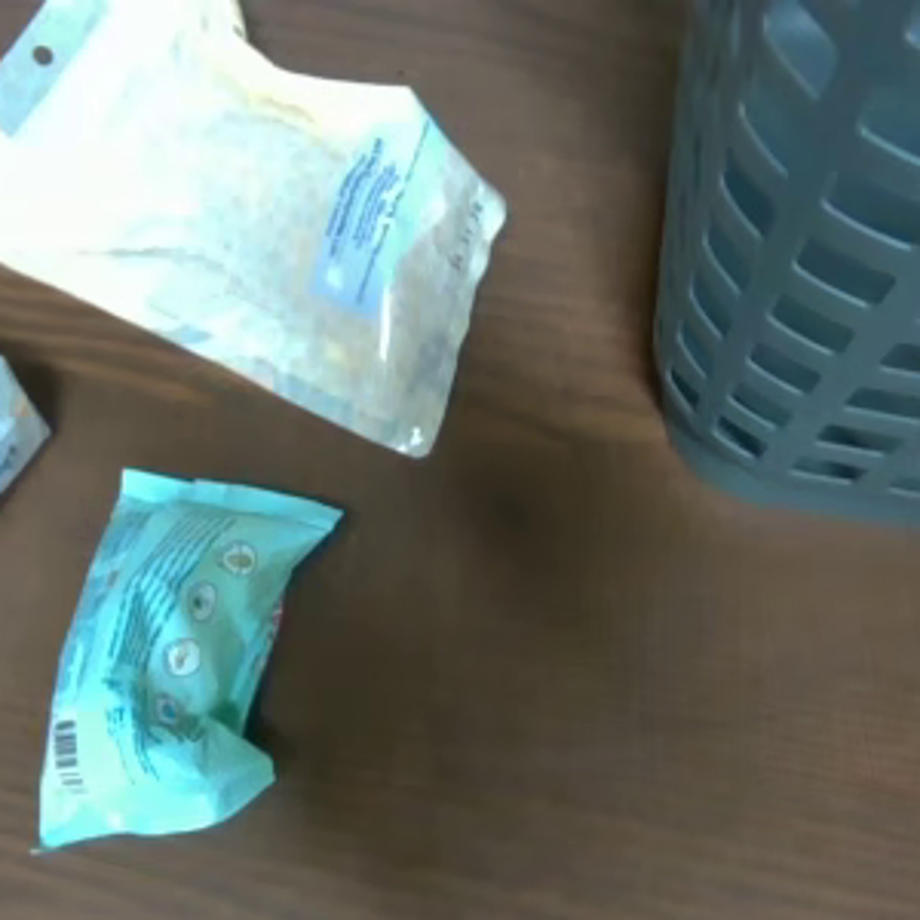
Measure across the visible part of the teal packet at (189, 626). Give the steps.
Physical size ≈ 11.5 cm
Edges: (137, 832), (226, 485)
Apparent size = √((226 − 137)² + (832 − 485)²) = 358 px
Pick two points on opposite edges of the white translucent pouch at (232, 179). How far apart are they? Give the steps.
Physical size ≈ 10.7 cm
Edges: (160, 332), (284, 71)
Apparent size = √((284 − 160)² + (332 − 71)²) = 289 px
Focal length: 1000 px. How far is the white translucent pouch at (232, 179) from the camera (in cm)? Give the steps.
Distance from the camera = focal length × physical size ÷ apparent size = 1000 × 10.7 ÷ 289 = 37.0 cm
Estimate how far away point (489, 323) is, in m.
0.393
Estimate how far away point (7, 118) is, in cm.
40.0
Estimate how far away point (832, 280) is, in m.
0.231
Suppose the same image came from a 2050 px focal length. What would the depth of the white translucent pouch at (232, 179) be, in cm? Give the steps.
Distance from the camera = focal length × physical size ÷ apparent size = 2050 × 10.7 ÷ 289 = 75.9 cm
